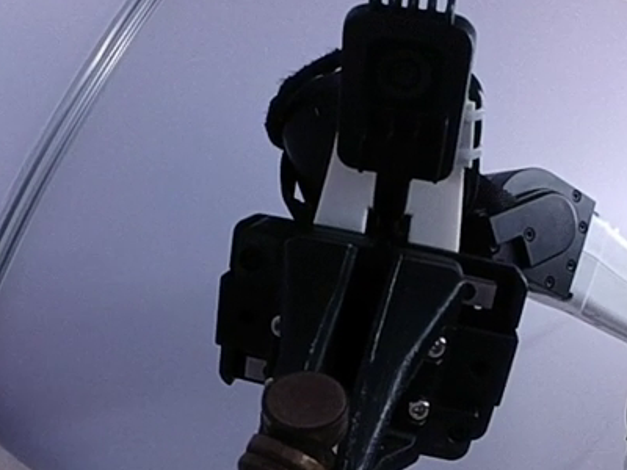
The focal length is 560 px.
How far back from the lens is point (x=306, y=171)? Measure in cm. Tell me briefly. -> The camera is 24.8 cm from point (x=306, y=171).
State how much farther from the camera point (x=355, y=2) is than point (x=380, y=314). Measure in cm. Tell me briefly. -> Approximately 55.8 cm.
Compute the depth of point (x=160, y=459) in camera coordinates. Measure in cm. Tell me briefly. -> I'd estimate 61.0 cm.
Camera-to-point (x=41, y=79) range? Measure in cm. Tell me briefly. -> Estimated at 61.0 cm.
Tell me the distance between the camera and point (x=480, y=467). Measure in cm. Tell me briefly. -> About 58.4 cm.
